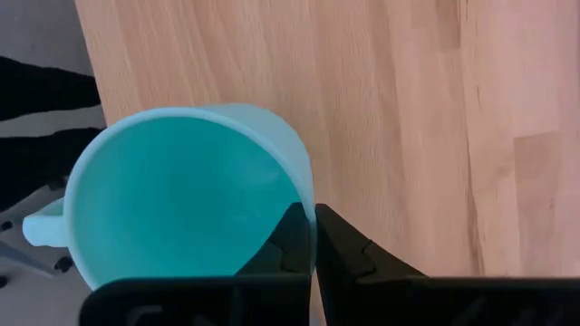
1. What's the distance from my viewpoint to the spot at 364,117? In centimeters, please. Tell me briefly.
32.8 cm, roughly.
2. Tell me how far it is between the spot at 68,15 and the spot at 45,143. In centimeters, please. Tell me briefly.
63.8 cm
3. Work out how far the spot at 38,23 is from the camera's viewpoint. In centimeters, please. Tell me briefly.
Looks like 104.7 cm.
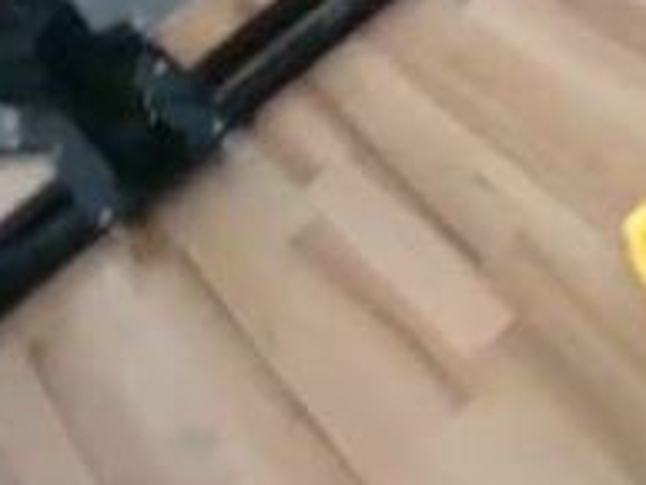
4. What's the distance from my viewpoint to the spot at 487,279? In centimeters, please. Tell me briefly.
68.0 cm, roughly.
5. Tell me how far it is between the spot at 487,279 and the spot at 5,272. In centimeters, please. Tell me briefly.
37.9 cm
6. Work out how far the spot at 299,48 is from the camera's viewpoint. In centimeters, please. Tell me briefly.
Looks like 87.6 cm.
